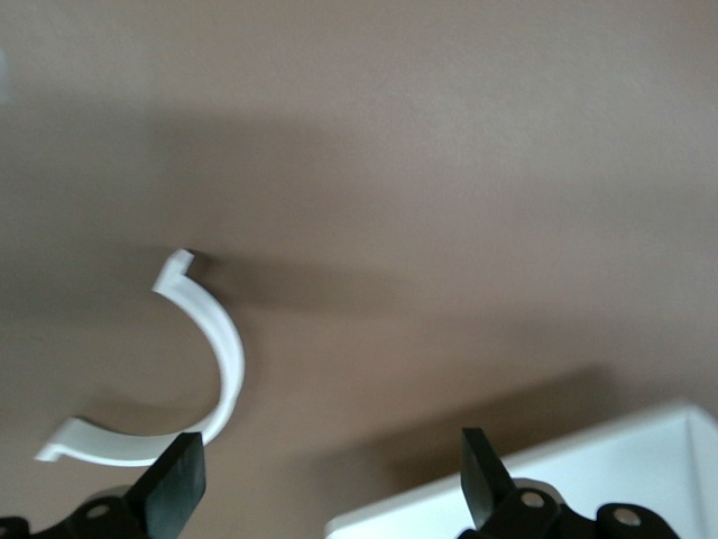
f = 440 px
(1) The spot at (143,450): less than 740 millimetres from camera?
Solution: yes
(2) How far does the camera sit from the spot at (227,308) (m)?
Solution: 0.308 metres
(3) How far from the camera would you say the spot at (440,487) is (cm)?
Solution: 28.2 centimetres
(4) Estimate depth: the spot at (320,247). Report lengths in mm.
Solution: 297 millimetres
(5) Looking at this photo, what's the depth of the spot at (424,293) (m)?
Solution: 0.312 metres
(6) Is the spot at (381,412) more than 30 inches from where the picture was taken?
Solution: no
